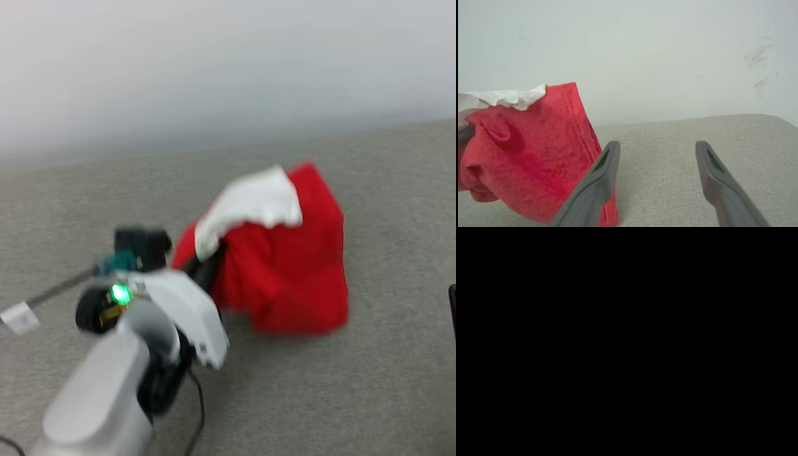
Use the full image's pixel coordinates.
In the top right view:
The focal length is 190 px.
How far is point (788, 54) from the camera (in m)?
0.591
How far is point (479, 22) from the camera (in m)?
0.551
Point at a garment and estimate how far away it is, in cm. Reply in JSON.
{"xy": [531, 152], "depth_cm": 20.5}
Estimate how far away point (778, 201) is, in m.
0.264
